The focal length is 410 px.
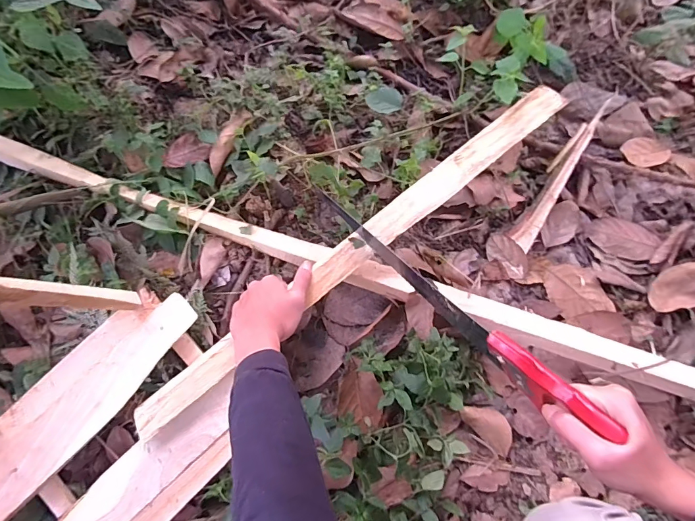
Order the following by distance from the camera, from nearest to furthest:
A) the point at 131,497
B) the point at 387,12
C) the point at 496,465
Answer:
the point at 131,497 → the point at 496,465 → the point at 387,12

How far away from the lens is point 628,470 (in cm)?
33.1

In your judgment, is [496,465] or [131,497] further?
[496,465]

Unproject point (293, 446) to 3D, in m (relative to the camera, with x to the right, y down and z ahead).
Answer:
(-0.045, 0.154, 0.335)

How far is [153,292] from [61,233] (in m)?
0.166

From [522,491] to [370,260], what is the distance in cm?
39.0

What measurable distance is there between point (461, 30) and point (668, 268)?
19.53 inches

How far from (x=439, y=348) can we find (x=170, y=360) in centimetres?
37.7

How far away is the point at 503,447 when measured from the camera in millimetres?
587

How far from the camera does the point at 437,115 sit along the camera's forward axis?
701mm

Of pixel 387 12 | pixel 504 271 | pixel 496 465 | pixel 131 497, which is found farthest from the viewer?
pixel 387 12

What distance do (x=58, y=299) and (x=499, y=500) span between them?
1.996ft

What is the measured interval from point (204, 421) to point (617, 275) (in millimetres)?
660

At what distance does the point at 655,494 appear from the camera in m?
0.332

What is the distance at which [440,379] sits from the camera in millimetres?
542

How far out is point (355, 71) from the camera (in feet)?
2.384

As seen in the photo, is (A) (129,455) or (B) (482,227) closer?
(A) (129,455)

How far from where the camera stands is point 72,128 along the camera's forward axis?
0.626m

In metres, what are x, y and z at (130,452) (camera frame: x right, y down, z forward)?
(-0.282, 0.249, 0.527)

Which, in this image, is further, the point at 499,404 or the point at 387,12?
the point at 387,12

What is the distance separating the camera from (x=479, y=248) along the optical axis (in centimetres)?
68.8

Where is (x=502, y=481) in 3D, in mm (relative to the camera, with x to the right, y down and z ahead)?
(220, 314, 576)

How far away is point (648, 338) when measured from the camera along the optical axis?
0.617 metres
